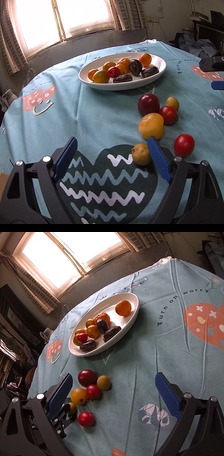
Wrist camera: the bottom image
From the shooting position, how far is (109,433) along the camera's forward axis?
0.124m

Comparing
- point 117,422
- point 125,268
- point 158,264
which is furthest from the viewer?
point 125,268

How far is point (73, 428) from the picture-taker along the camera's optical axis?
161 millimetres

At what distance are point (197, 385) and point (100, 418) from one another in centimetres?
16.1

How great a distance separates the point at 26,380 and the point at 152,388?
2357 mm

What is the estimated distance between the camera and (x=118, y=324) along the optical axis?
27.7cm

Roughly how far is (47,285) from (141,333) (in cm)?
146.8

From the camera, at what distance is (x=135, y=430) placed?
109 mm

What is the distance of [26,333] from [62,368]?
66.82 inches

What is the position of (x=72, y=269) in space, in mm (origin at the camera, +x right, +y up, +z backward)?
(-428, 800, -886)

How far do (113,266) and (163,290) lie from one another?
0.864 metres

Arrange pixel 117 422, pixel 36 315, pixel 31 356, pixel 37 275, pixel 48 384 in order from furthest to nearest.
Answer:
pixel 31 356
pixel 36 315
pixel 37 275
pixel 48 384
pixel 117 422

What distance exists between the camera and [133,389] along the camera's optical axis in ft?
0.512

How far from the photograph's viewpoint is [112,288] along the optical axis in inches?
20.38

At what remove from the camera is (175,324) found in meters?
0.170

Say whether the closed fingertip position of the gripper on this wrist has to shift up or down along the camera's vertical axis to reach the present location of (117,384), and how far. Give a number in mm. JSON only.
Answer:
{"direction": "down", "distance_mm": 34}

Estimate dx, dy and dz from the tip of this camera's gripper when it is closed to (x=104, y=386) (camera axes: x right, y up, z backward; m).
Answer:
(-0.018, -0.038, -0.048)

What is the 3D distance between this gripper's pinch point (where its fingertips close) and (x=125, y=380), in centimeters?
5.6

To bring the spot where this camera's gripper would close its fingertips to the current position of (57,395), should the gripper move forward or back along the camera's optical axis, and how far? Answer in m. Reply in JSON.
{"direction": "back", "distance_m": 0.053}

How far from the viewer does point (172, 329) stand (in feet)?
0.558

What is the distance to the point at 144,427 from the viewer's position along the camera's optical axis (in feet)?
0.352

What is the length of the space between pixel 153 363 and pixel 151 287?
0.253m

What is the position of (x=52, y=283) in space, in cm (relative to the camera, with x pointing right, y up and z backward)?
(-79.2, 80.4, -107.4)

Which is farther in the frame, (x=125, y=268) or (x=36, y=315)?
(x=36, y=315)

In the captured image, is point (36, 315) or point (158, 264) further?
point (36, 315)

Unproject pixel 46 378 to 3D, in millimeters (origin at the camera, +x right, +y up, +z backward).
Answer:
(-258, -134, -341)

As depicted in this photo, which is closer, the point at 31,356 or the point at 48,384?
the point at 48,384
